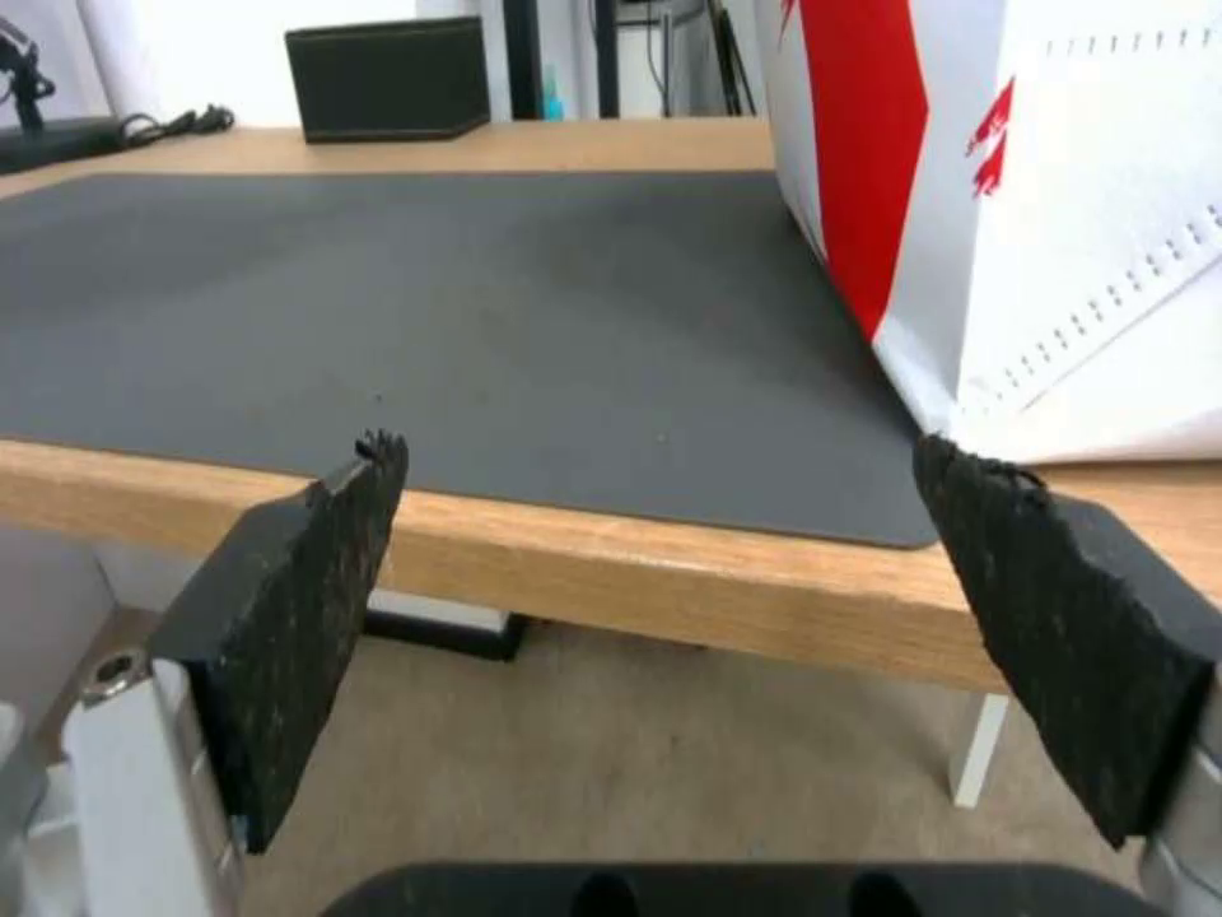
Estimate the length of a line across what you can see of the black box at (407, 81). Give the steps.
Real size ≈ 22.9 cm
Edges: (295, 90), (484, 75)
Size in pixels = √((484 - 295)² + (90 - 75)²) = 190 px
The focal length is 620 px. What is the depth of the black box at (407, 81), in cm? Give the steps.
Depth = focal length × real size / size in pixels = 620 × 22.9 / 190 = 74.7 cm
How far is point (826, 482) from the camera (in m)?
0.232
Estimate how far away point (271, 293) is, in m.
0.396
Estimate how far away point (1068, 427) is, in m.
0.218
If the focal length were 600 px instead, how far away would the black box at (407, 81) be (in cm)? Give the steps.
Depth = focal length × real size / size in pixels = 600 × 22.9 / 190 = 72.3 cm
